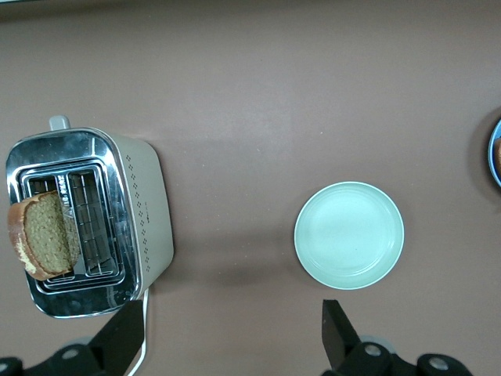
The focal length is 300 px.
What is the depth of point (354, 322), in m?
0.58
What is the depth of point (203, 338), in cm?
58.9
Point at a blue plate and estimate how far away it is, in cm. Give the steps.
Position in the image: (348, 233)
Edge pixels: (294, 235), (403, 235)
Span in the image = 403 − 294 = 109 px
Physical span ≈ 19.9 cm
Depth = focal length × physical span / span in the image = 300 × 19.9 / 109 = 54.8 cm
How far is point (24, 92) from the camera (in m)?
0.56
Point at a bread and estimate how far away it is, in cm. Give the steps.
Position in the image: (37, 230)
Edge pixels: (27, 198), (56, 276)
Span in the image = √((56 − 27)² + (276 − 198)²) = 83 px
Physical span ≈ 10.1 cm
Depth = focal length × physical span / span in the image = 300 × 10.1 / 83 = 36.5 cm
